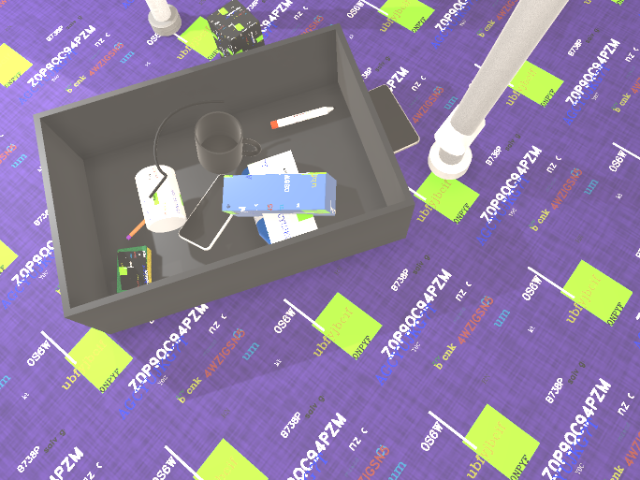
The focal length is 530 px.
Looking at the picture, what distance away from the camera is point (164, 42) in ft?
4.05

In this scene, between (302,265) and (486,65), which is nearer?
(486,65)

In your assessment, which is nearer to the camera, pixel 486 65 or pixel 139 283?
pixel 486 65

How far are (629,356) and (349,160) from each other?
2.100 feet

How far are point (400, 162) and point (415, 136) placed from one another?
67 mm

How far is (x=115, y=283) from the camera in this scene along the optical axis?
3.429 ft

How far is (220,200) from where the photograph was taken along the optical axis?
3.364 ft

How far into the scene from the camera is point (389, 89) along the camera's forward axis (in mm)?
1148

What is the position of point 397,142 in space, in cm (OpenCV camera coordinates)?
(16.1, -20.4, 110.4)

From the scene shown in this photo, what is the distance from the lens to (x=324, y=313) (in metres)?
1.00

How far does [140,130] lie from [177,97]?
12.1 centimetres

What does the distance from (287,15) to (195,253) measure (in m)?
0.61

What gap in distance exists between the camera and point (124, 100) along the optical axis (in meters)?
1.01

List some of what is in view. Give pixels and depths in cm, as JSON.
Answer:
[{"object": "box", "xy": [280, 194], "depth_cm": 93.1}, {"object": "card", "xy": [133, 269], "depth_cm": 100.2}, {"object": "phone", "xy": [393, 119], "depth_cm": 112.3}, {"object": "mug", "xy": [221, 139], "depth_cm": 106.8}]

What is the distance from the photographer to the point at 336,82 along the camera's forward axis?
1.17 metres

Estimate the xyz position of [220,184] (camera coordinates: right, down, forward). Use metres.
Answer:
(-0.195, -0.108, 1.040)

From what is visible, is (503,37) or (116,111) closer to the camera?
(503,37)

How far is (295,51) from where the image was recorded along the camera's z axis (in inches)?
40.72
